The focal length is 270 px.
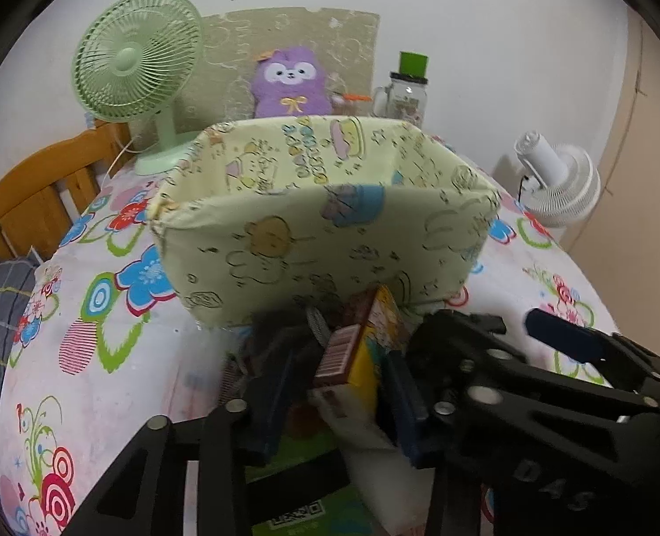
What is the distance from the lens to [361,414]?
8.9 centimetres

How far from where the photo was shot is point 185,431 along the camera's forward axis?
2.57 inches

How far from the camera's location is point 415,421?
6.6cm

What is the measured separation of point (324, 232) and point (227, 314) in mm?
80

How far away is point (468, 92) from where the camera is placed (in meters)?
0.52

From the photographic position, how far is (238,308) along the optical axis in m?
0.15

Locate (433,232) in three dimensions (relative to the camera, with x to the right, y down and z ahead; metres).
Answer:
(0.056, -0.020, 0.140)

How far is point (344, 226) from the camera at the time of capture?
127 mm

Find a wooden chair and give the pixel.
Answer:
[40,189]

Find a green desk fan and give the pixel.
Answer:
(137, 75)

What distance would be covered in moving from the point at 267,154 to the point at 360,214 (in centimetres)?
15.3

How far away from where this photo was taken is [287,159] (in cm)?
23.9

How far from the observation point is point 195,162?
6.51 inches

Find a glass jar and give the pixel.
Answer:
(405, 92)

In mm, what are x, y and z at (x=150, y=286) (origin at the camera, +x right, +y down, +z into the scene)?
(-156, 14, 198)

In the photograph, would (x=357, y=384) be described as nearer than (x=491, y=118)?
Yes

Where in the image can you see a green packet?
(300, 506)

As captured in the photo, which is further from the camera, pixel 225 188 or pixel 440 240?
pixel 225 188

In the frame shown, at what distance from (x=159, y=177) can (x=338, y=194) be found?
0.39 metres

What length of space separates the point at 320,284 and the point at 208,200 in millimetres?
77

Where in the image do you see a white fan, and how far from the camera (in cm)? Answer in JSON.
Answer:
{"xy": [559, 180], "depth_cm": 51.1}

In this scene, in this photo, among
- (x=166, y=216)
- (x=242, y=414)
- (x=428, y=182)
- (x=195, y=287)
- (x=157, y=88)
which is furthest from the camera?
(x=157, y=88)

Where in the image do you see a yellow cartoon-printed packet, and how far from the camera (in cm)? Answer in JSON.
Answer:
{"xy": [357, 352], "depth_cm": 9.7}
